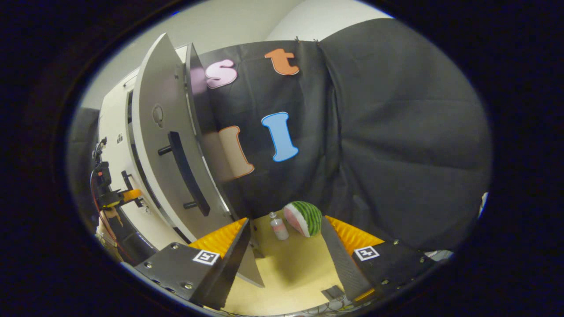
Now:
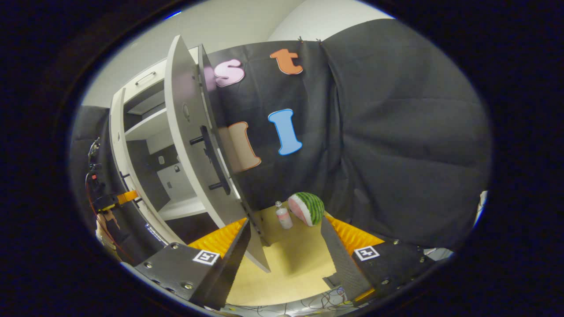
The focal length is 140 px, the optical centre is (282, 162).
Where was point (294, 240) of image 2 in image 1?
[290, 252]
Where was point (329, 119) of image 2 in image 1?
[327, 122]
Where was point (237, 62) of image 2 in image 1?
[229, 63]
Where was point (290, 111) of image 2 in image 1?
[285, 114]
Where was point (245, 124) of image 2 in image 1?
[236, 128]
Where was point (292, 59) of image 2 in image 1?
[288, 59]
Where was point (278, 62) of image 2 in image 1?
[273, 62]
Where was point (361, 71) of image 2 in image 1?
[360, 71]
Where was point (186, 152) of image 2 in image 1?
[150, 164]
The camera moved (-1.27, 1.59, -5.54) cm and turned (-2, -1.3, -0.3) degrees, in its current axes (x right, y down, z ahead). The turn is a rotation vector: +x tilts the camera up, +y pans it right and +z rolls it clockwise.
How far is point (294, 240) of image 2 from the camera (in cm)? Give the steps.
In image 1: (290, 252)
Lens distortion: too large to triangulate
Estimated depth ≈ 58.4 cm
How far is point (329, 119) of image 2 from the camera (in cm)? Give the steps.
In image 1: (327, 122)
Lens distortion: too large to triangulate
Estimated depth ≈ 86.1 cm
